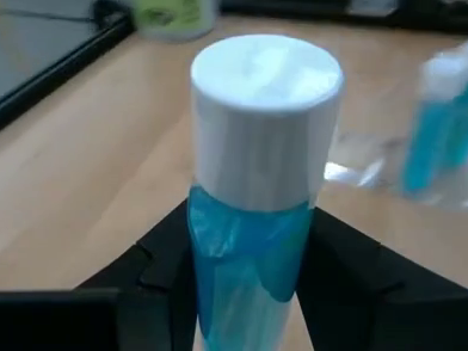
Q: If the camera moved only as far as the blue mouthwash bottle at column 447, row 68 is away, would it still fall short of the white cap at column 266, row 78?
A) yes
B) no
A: B
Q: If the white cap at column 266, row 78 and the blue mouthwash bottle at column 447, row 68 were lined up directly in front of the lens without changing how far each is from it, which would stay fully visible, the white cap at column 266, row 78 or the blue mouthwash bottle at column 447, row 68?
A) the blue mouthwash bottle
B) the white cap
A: B
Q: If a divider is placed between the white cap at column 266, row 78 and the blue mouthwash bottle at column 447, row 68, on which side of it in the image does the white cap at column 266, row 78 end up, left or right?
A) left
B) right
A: A
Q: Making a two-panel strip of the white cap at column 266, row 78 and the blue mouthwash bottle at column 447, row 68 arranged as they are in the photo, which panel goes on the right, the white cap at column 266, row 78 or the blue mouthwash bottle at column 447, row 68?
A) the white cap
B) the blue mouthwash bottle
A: B
